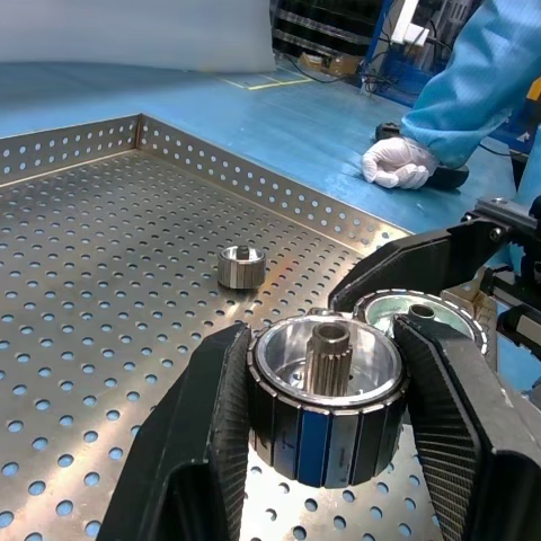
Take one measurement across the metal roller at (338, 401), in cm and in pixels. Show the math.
Real size ≈ 2.9 cm
Endpoints: (250, 401), (405, 401)
Apparent size = 405 − 250 = 155 px
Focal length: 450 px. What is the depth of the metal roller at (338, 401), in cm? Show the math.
Depth = focal length × real size ÷ apparent size = 450 × 2.9 ÷ 155 = 8.4 cm
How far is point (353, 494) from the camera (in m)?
0.219
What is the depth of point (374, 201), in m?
0.620
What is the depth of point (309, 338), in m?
0.099
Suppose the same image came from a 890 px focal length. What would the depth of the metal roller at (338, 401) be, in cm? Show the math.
Depth = focal length × real size ÷ apparent size = 890 × 2.9 ÷ 155 = 16.7 cm
